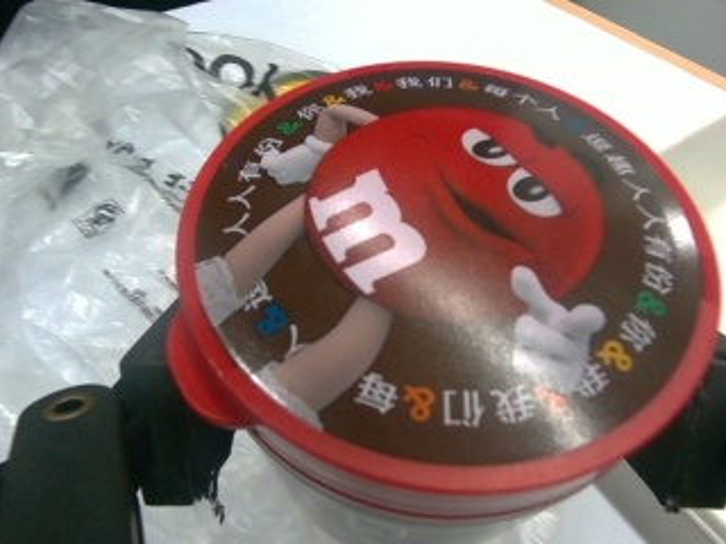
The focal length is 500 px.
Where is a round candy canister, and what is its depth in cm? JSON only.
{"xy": [445, 325], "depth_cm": 6.1}
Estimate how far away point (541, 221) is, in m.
0.071
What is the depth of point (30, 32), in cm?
23.5
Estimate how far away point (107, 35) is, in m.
0.249
